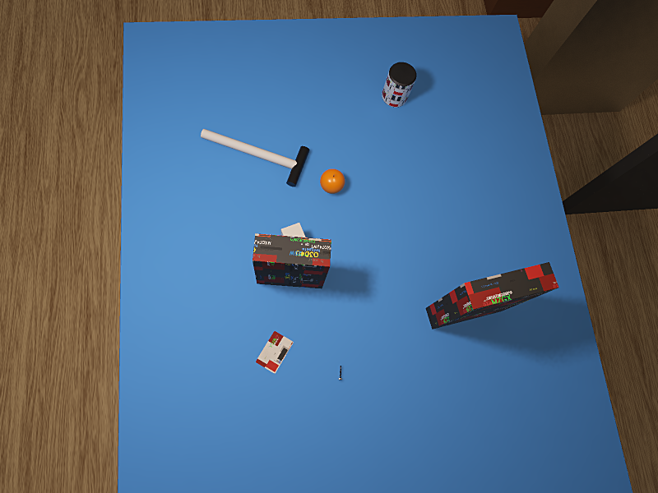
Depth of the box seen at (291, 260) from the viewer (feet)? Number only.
3.5
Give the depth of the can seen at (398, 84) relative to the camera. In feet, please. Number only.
4.4
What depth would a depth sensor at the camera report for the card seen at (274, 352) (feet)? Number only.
4.0
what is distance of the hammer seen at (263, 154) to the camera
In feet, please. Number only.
4.4
